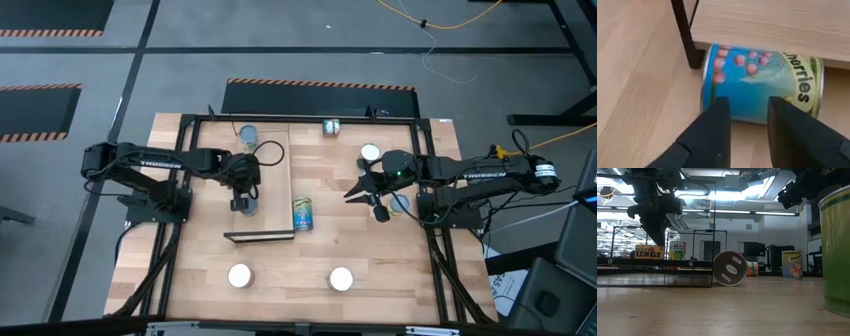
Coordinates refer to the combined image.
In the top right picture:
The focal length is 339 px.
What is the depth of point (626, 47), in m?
0.38
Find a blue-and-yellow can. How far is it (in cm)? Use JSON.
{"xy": [764, 84], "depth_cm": 27.7}
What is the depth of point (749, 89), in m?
0.28
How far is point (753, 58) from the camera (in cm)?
28.9
